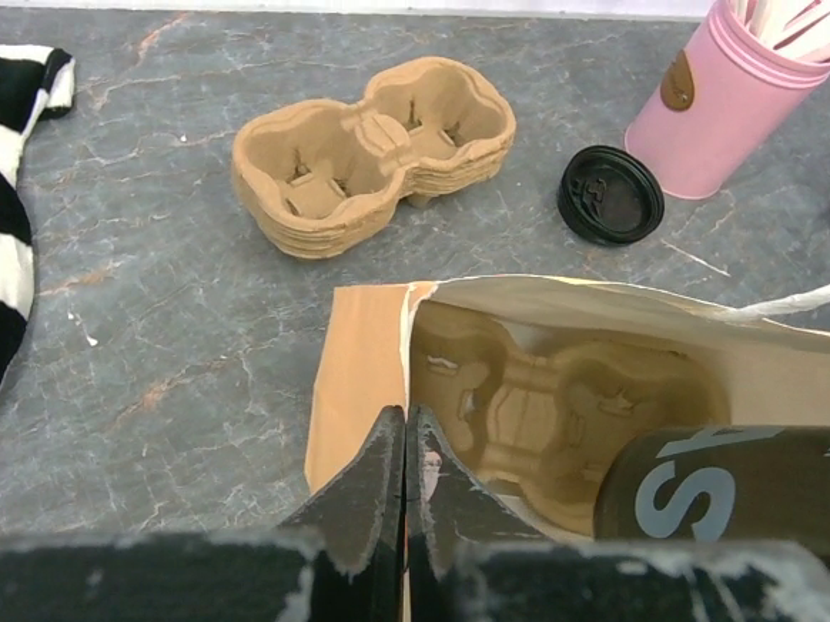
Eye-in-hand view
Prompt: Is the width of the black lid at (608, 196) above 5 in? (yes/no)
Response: No

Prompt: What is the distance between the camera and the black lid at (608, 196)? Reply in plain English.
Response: Looking through the camera, the black lid at (608, 196) is about 21.2 in away.

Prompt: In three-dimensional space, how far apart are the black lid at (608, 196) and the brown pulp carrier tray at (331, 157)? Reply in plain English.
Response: The segment joining the black lid at (608, 196) and the brown pulp carrier tray at (331, 157) has a length of 9.6 in.

